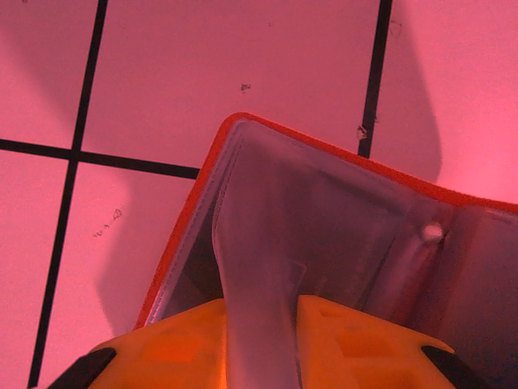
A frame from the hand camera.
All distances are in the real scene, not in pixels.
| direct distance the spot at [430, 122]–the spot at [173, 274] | 10 centimeters. |
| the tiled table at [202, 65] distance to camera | 11 centimeters. |
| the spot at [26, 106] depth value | 12 centimeters. |
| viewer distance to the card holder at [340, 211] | 10 centimeters. |
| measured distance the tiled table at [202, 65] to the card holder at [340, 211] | 7 centimeters. |
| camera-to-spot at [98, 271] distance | 11 centimeters. |
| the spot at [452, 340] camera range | 9 centimeters. |
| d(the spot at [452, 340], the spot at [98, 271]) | 11 centimeters. |
